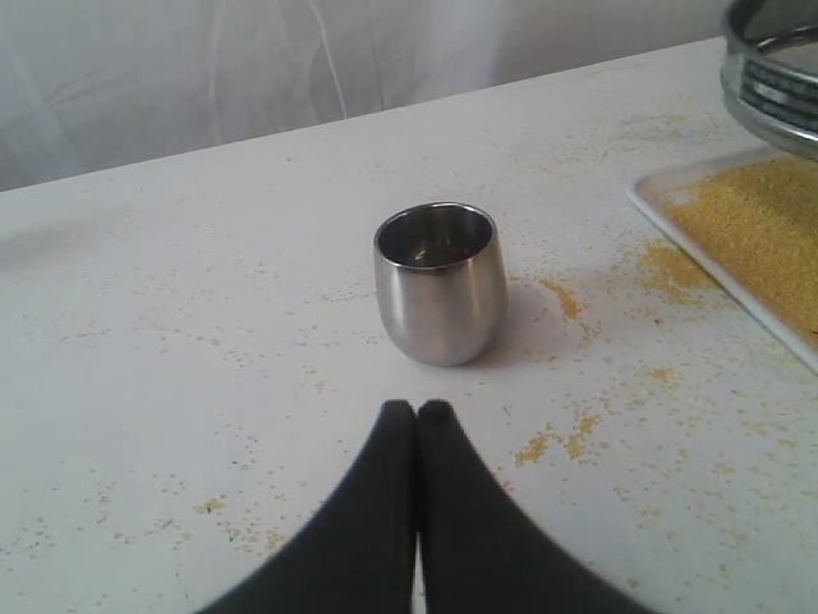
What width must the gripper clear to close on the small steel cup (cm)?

Approximately 6.8 cm.

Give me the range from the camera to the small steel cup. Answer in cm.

Roughly 31.0 cm.

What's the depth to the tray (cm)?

Close to 48.1 cm.

